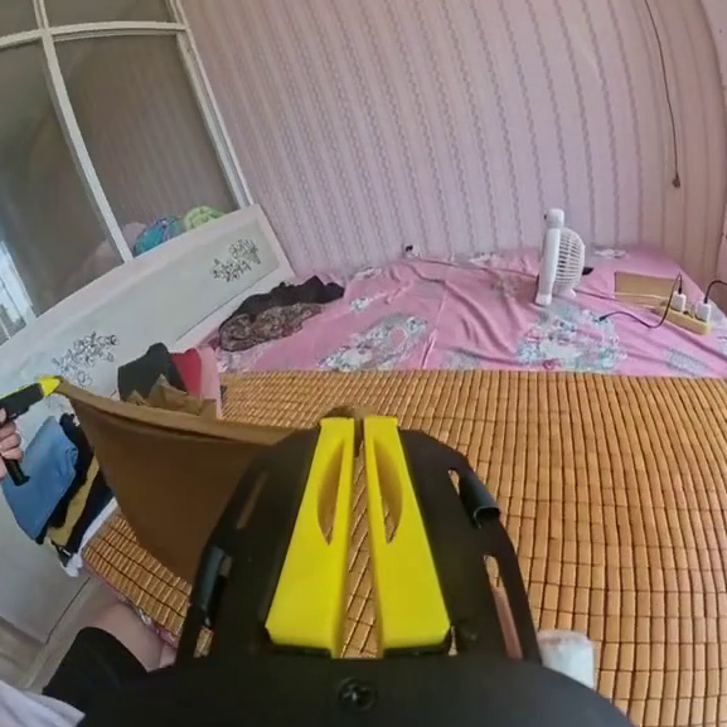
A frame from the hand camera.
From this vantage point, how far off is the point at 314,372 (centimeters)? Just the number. 112.6
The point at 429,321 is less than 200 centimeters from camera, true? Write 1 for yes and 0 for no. 1
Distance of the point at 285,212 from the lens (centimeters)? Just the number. 203.8
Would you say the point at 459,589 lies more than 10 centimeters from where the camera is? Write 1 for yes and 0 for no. 0
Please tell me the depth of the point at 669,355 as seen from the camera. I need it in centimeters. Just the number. 79.8
